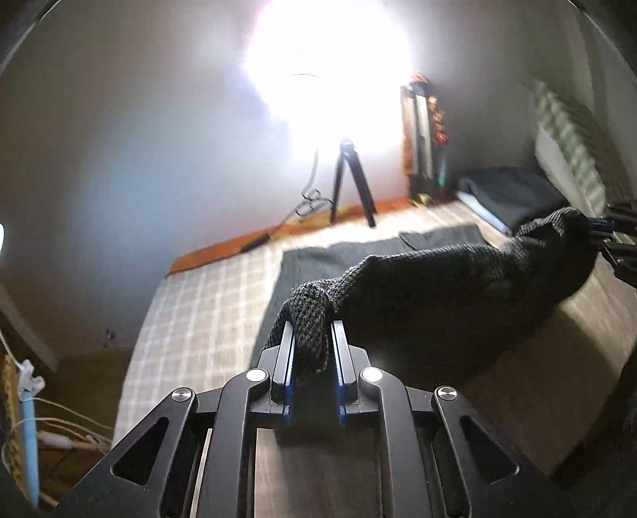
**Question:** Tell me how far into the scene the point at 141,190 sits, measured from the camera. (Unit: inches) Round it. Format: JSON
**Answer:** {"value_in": 18}

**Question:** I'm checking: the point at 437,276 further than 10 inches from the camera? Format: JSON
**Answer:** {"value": false}

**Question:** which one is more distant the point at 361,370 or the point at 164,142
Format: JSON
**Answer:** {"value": "point at 164,142"}

